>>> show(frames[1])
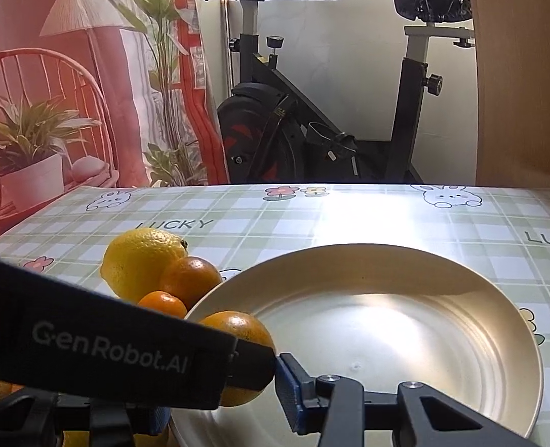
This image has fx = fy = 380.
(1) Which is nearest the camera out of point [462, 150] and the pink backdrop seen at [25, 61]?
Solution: I'd say the pink backdrop seen at [25, 61].
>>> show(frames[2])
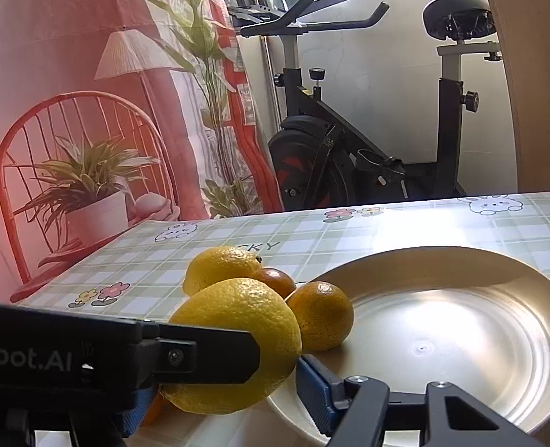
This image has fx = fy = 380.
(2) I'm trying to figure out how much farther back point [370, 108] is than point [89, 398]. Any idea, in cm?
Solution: Around 128.3 cm deeper.
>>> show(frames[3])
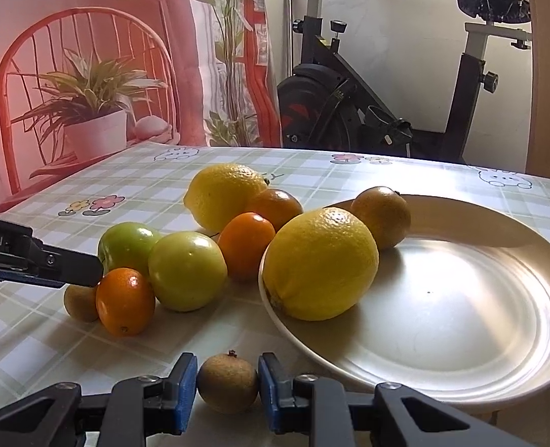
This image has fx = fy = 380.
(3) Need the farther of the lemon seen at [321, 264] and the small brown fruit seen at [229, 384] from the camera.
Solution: It would be the lemon.
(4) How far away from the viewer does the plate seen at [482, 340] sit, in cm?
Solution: 16.4 cm or so.
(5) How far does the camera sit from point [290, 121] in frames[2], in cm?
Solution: Somewhere near 124.8 cm.
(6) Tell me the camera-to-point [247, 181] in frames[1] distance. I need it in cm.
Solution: Close to 130.6 cm.
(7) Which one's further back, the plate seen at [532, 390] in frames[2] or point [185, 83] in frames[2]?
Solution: It would be point [185, 83] in frames[2].
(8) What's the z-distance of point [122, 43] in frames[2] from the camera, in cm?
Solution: The depth is 75.2 cm.
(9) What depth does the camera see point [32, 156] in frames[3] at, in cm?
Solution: Roughly 59.5 cm.
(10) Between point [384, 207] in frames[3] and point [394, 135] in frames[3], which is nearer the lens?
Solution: Point [384, 207] in frames[3] sits closer.
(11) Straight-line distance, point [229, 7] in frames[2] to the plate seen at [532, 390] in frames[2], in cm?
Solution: I'd say 132.0 cm.
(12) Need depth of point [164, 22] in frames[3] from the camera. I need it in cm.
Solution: Depth: 73.9 cm.
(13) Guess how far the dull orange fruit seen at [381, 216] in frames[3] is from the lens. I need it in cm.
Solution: About 23.1 cm from the camera.
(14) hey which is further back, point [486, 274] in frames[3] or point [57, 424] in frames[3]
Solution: Point [486, 274] in frames[3] is the more distant one.
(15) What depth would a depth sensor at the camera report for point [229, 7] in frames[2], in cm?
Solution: Estimated at 114.3 cm.
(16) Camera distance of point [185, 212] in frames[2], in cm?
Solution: Around 89.5 cm.
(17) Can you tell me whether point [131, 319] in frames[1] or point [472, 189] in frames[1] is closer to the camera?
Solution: Going with point [131, 319] in frames[1].
